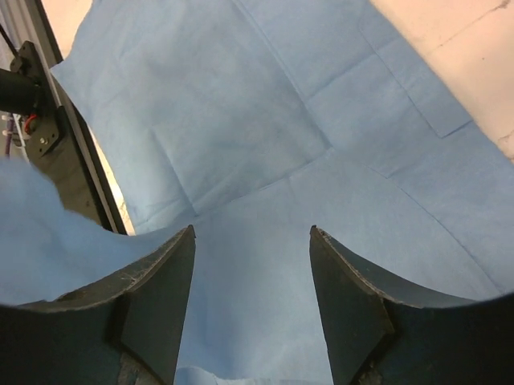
Q: Is 9.1 centimeters more than the distance from the fingertips to the blue cloth at (254, 122)?
A: No.
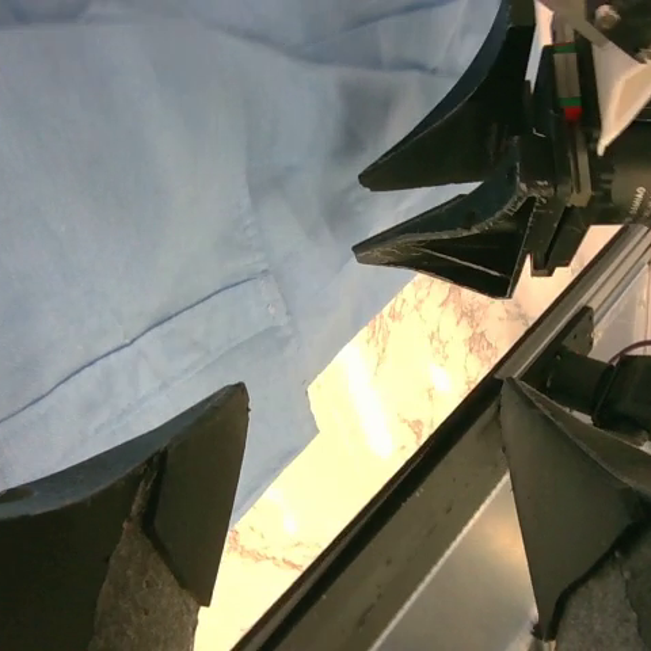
Q: Is 10 centimeters more than the distance from the fingertips to the blue cloth at (155, 209)?
A: No.
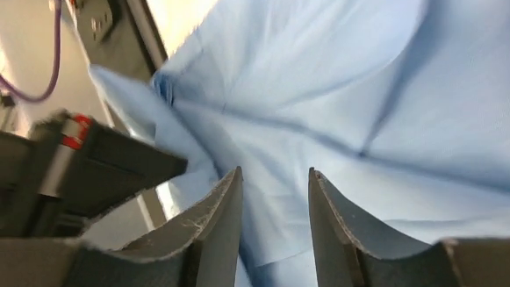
Q: Is 4 centimeters more than the distance from the fingertips to the blue cloth at (381, 53)?
A: No.
